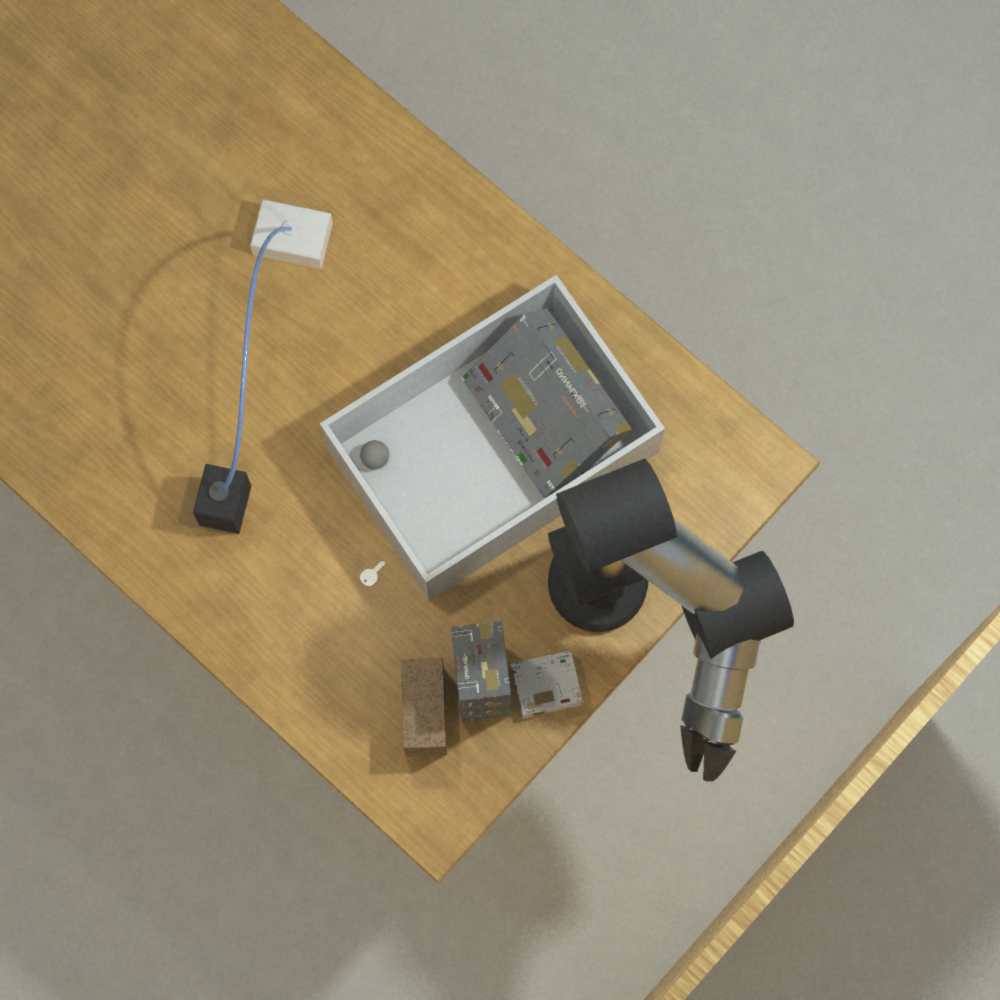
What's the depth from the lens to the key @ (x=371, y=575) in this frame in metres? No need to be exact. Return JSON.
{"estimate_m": 3.3}
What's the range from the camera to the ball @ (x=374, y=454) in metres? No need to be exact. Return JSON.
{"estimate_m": 3.3}
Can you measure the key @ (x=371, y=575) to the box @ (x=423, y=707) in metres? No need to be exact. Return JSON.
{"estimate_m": 0.2}
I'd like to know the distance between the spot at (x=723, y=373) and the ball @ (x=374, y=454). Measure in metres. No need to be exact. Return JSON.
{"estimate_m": 1.0}
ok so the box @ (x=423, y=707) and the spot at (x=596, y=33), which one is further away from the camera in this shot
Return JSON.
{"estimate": "spot at (x=596, y=33)"}
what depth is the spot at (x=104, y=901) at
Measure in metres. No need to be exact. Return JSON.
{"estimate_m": 3.9}
